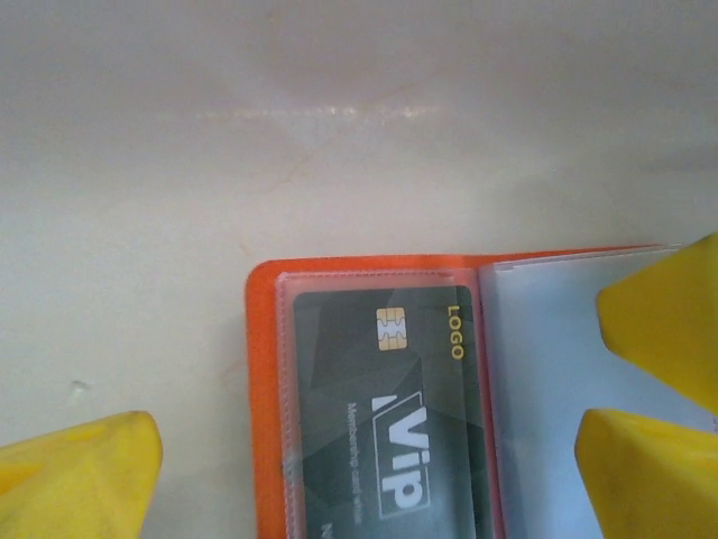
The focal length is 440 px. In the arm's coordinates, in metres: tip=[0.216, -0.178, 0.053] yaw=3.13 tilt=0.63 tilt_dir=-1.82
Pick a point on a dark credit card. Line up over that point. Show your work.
Dark credit card: at (376, 372)
Going straight down, the gripper lands at: (355, 419)
Gap right in the image: about 0.005 m
Gap up in the image: about 0.011 m
Image right, in the arm's axes = (cos(yaw), sin(yaw)) = (cos(3.13), sin(3.13)) = (-1.000, 0.012)
Image up, in the arm's axes = (-sin(yaw), cos(yaw)) = (-0.012, -1.000)
Move = gap right * image right + gap up * image up = 0.005 * (-1.000, 0.012) + 0.011 * (-0.012, -1.000) = (-0.005, -0.011) m
Target = tip + move = (0.216, -0.178) + (-0.005, -0.011) = (0.211, -0.189) m
Length of the move = sqrt((-0.005)^2 + (-0.011)^2) = 0.012 m
Already lined up (within 0.02 m)? 0.012 < 0.02, so yes
